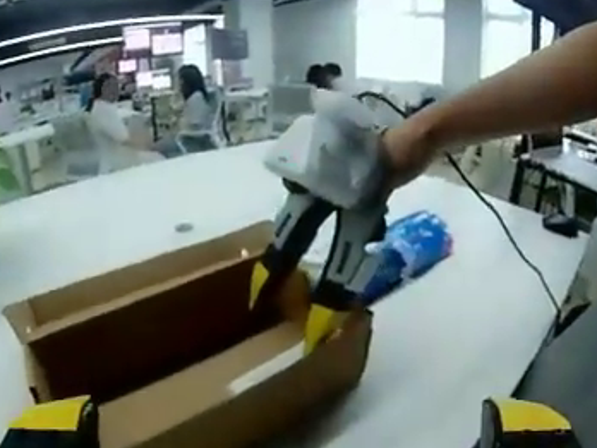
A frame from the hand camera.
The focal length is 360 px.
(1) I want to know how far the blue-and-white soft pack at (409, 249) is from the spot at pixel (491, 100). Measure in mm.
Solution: I get 291 millimeters.
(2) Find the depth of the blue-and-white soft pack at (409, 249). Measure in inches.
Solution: Depth: 20.2 inches.
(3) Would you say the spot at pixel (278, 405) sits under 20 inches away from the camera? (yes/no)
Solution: yes
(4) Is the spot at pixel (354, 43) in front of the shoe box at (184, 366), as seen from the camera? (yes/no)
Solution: no
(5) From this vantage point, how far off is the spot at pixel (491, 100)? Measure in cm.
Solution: Its depth is about 26.0 centimeters.
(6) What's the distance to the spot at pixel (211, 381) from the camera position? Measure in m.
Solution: Roughly 0.339 meters from the viewpoint.
